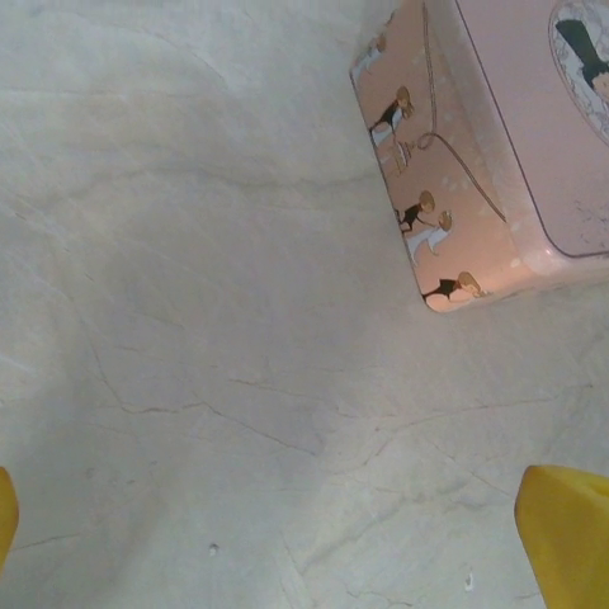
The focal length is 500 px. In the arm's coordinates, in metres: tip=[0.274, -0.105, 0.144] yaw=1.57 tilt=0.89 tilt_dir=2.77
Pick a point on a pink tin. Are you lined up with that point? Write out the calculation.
Pink tin: pixel (520, 119)
Going straight down, the gripper lands at: (135, 494)
Gap right in the image ≈ 0.150 m
Gap up in the image ≈ 0.164 m
Image right, in the arm's axes = (cos(yaw), sin(yaw)) = (cos(1.57), sin(1.57)) = (0.001, 1.000)
Image up, in the arm's axes = (-sin(yaw), cos(yaw)) = (-1.000, 0.001)
Move = gap right · image right + gap up · image up = 0.150 · (0.001, 1.000) + 0.164 · (-1.000, 0.001) = (-0.164, 0.150) m
New position = tip + move = (0.274, -0.105) + (-0.164, 0.150) = (0.110, 0.045) m
Distance to move = √((-0.164)² + 0.150²) = 0.222 m
Lined up (within 0.02 m)? 0.222 ≥ 0.02, so no
